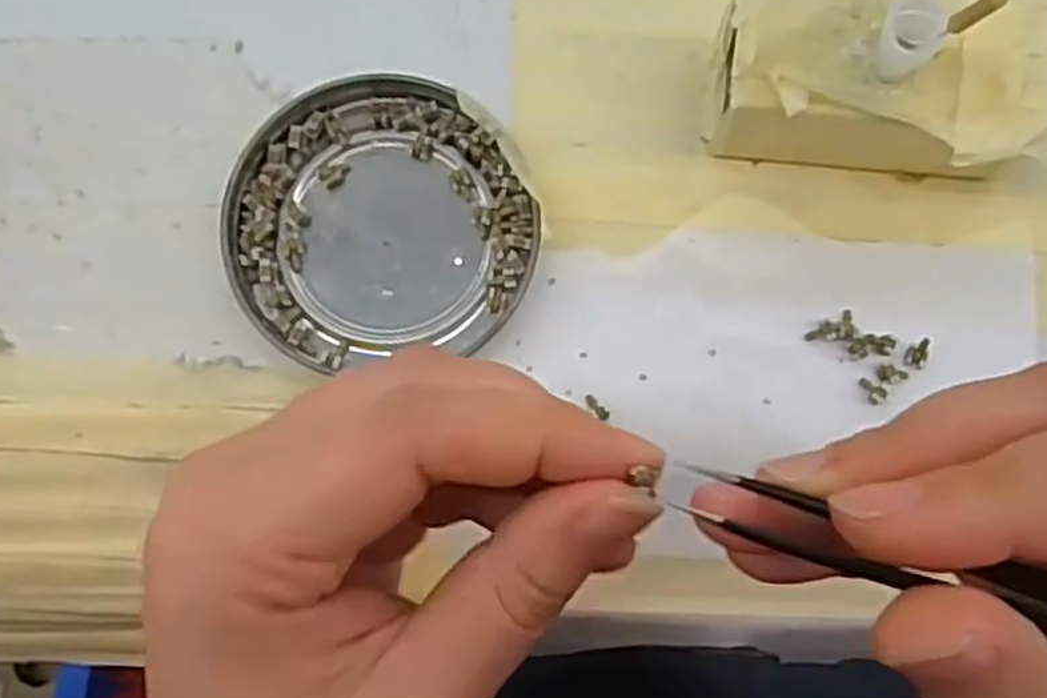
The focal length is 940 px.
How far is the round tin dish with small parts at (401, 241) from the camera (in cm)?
24.8
